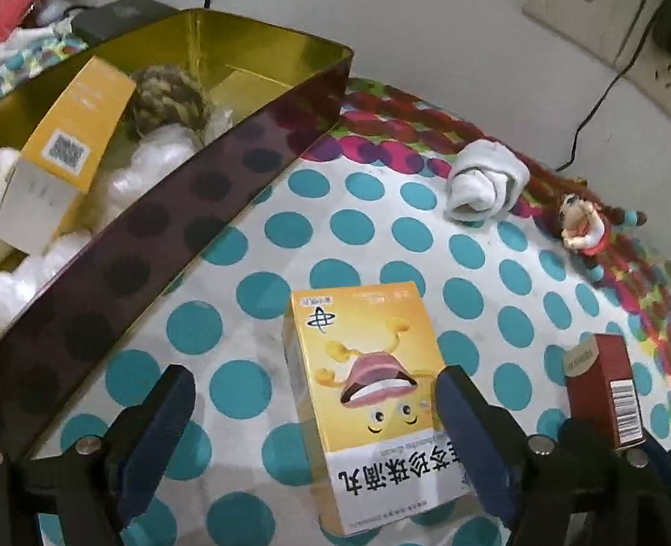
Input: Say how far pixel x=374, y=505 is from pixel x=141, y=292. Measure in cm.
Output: 11.5 centimeters
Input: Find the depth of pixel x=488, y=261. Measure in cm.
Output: 20.1 centimeters
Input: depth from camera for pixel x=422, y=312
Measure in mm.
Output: 137 millimeters
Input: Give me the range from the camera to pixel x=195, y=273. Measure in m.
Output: 0.160 meters
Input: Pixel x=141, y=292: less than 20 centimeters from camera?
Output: Yes
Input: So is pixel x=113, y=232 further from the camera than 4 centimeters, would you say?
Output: Yes
